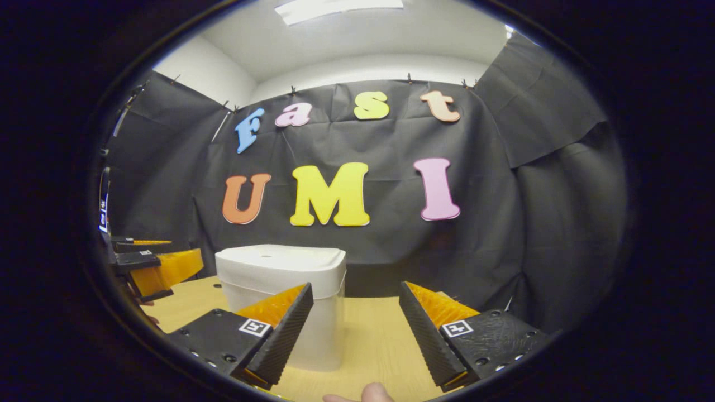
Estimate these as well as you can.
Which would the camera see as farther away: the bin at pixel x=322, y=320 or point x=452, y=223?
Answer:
point x=452, y=223
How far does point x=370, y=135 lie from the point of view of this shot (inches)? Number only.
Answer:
31
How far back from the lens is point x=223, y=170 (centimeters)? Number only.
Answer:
86
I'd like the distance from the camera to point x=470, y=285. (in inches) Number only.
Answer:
24
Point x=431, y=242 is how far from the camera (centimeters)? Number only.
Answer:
65
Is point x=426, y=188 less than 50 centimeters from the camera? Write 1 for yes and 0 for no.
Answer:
0
